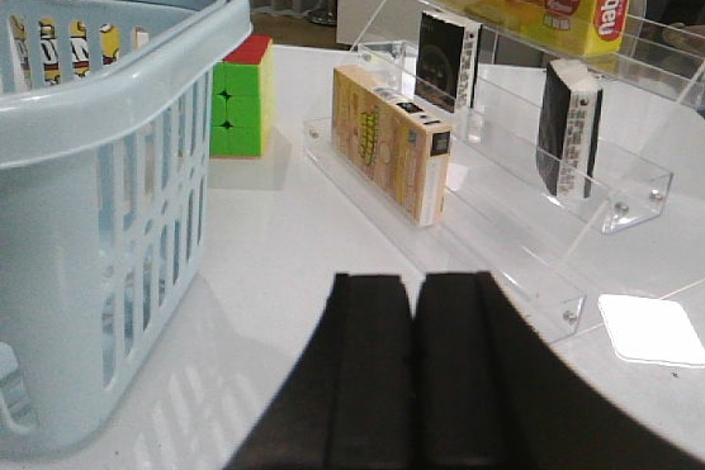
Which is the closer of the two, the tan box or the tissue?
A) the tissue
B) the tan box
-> A) the tissue
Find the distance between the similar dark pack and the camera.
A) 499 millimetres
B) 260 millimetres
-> A) 499 millimetres
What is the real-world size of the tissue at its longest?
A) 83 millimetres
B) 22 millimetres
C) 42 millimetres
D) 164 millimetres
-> A) 83 millimetres
